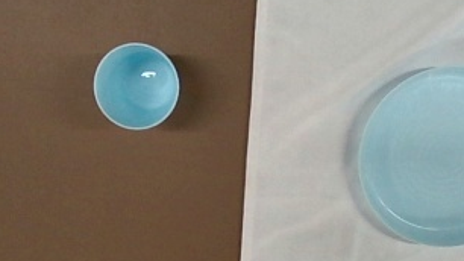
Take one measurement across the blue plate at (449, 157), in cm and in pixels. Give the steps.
Physical size ≈ 18.5 cm
Edges: (448, 67), (448, 246)
Apparent size = 246 - 67 = 179 px
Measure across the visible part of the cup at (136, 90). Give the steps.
Physical size ≈ 8.2 cm
Edges: (136, 43), (136, 129)
Apparent size = 129 - 43 = 86 px
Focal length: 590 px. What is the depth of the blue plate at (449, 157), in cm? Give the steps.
Depth = focal length × physical size / apparent size = 590 × 18.5 / 179 = 61.0 cm
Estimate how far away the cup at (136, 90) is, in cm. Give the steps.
Depth = focal length × physical size / apparent size = 590 × 8.2 / 86 = 56.3 cm
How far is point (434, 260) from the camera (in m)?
0.629
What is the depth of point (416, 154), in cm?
60.4
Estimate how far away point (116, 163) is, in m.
0.623
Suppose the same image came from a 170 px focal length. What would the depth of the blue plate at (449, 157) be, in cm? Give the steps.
Depth = focal length × physical size / apparent size = 170 × 18.5 / 179 = 17.6 cm
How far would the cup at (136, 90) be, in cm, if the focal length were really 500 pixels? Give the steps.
Depth = focal length × physical size / apparent size = 500 × 8.2 / 86 = 47.7 cm
